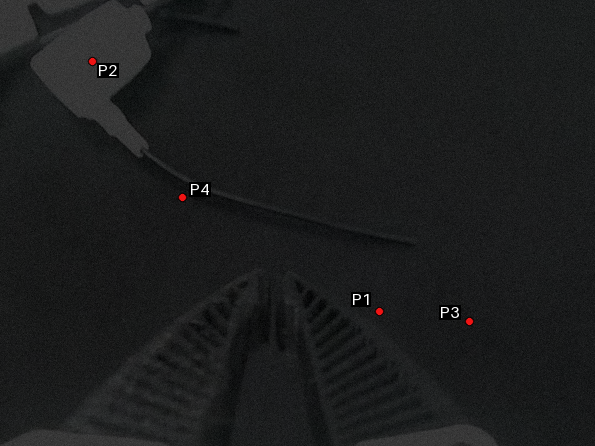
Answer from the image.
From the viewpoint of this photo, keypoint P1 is 21.1 cm away.
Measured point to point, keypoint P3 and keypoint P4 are 13.6 cm apart.
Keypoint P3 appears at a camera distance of 20.9 cm.
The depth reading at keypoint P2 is 23.5 cm.
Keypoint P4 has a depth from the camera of 23.0 cm.
